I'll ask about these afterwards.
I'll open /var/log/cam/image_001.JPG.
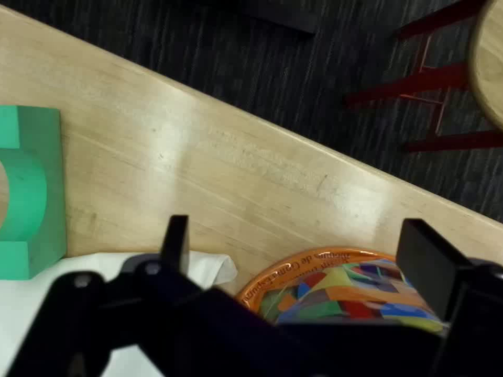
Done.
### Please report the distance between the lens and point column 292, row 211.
40.0 cm or so.

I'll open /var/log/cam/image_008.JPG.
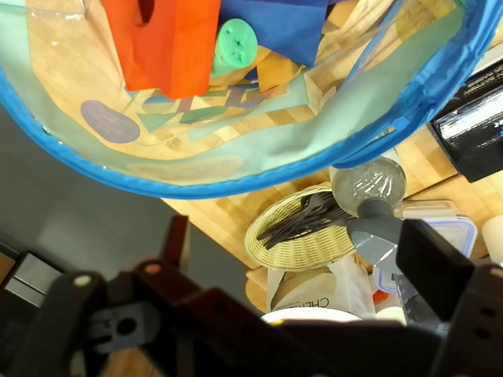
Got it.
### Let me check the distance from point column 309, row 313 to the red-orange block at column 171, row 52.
44.2 cm

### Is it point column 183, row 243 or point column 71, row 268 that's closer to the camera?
Should be point column 183, row 243.

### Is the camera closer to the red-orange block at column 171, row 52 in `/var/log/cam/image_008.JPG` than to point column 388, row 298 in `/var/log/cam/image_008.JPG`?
Yep

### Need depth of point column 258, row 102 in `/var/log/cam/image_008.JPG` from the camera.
Point column 258, row 102 in `/var/log/cam/image_008.JPG` sits about 32.0 cm away.

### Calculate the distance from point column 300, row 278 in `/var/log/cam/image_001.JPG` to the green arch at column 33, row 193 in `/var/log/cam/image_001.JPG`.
Just about 26.4 cm.

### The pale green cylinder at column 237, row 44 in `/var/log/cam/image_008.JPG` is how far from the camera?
Its depth is about 29.9 cm.

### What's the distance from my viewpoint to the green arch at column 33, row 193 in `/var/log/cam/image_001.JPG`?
I'd say 35.0 cm.

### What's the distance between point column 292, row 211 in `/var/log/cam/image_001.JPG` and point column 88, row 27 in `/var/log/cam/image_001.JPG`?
I'd say 122.5 cm.

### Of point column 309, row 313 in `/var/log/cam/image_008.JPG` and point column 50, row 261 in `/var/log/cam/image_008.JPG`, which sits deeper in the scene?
I think point column 50, row 261 in `/var/log/cam/image_008.JPG`.

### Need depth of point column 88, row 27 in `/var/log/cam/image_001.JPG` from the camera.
About 129.4 cm from the camera.

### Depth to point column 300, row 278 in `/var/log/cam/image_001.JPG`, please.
Approximately 36.4 cm.

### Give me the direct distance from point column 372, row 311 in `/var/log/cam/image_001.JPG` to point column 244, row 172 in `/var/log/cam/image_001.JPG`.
About 19.0 cm, straight-line.

